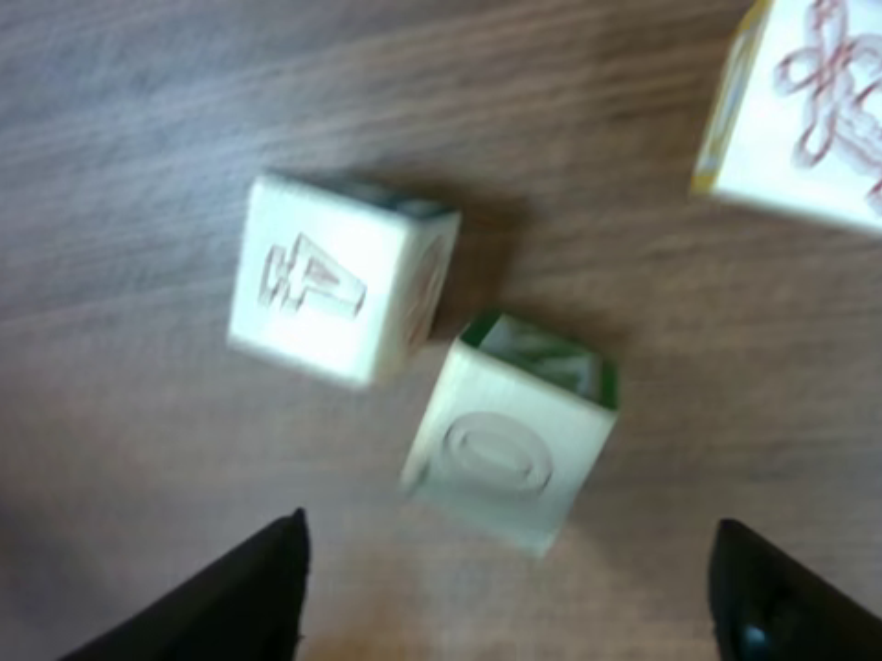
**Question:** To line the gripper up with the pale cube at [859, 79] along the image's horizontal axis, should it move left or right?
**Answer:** right

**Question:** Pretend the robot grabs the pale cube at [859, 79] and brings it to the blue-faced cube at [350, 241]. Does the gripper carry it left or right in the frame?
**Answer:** left

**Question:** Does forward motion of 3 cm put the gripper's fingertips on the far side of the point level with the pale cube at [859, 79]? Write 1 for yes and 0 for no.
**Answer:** 1

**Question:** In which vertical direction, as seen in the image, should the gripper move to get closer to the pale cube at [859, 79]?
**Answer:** up

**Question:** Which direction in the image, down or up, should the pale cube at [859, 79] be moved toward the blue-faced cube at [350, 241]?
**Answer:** down

